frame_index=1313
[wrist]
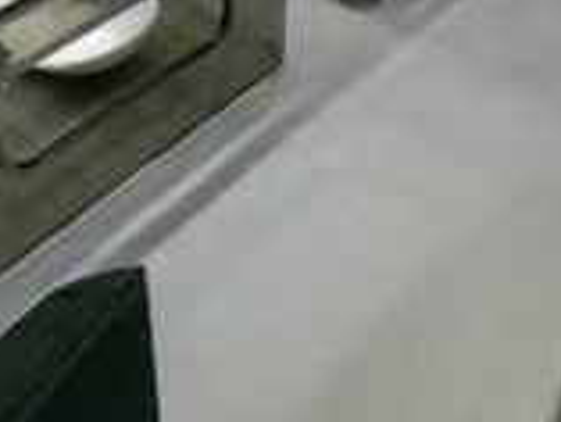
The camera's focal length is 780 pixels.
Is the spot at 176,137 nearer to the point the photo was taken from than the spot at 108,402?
No

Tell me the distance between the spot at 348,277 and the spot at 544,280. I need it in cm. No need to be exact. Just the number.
6

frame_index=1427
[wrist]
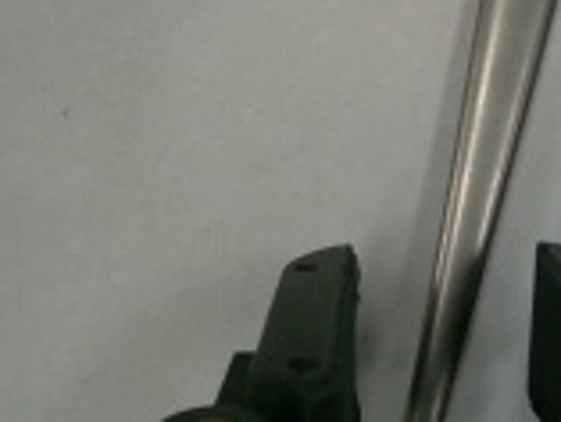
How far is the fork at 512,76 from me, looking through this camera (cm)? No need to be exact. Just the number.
12

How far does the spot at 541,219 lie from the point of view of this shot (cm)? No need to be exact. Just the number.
11

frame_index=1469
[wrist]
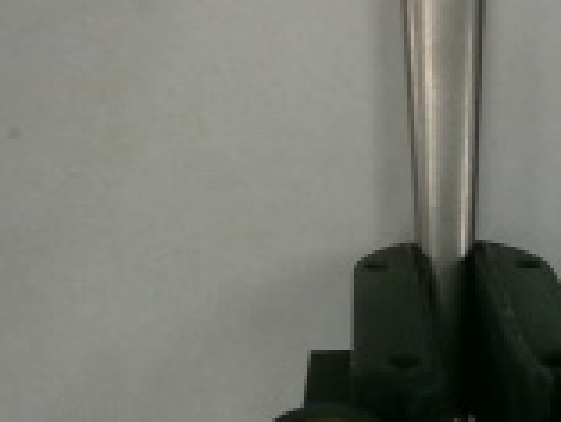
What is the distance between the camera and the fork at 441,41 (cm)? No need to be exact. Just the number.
10

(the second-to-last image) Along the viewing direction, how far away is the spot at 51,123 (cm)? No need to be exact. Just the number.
12

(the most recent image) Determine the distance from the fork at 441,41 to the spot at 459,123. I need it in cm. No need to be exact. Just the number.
1

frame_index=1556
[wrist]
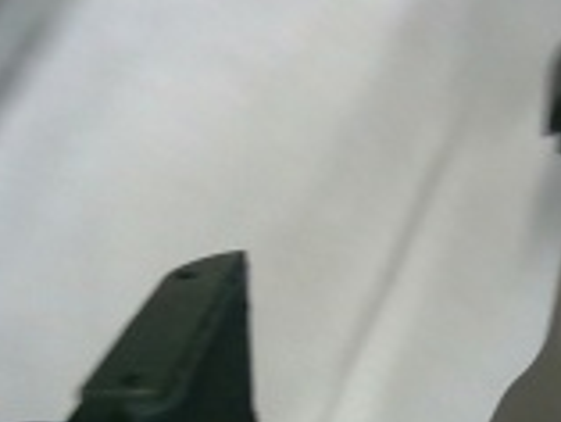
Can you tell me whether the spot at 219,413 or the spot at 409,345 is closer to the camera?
spot at 219,413

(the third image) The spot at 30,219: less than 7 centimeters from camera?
No

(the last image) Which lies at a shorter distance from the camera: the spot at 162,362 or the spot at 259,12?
spot at 162,362

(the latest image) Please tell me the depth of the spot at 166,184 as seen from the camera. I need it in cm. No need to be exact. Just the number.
21

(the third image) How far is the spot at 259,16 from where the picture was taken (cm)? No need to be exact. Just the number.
11

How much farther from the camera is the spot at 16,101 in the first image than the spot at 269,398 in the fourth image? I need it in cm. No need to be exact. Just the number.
8

